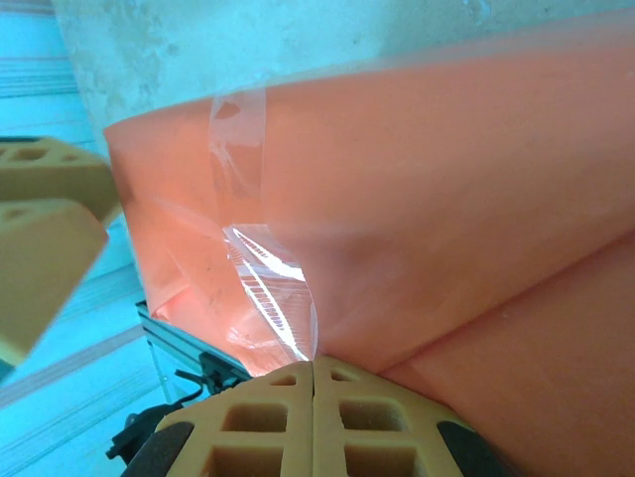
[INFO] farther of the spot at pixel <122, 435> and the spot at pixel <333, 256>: The spot at pixel <122, 435>
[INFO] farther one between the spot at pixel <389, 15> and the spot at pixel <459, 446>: The spot at pixel <389, 15>
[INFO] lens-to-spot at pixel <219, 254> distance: 0.115 metres
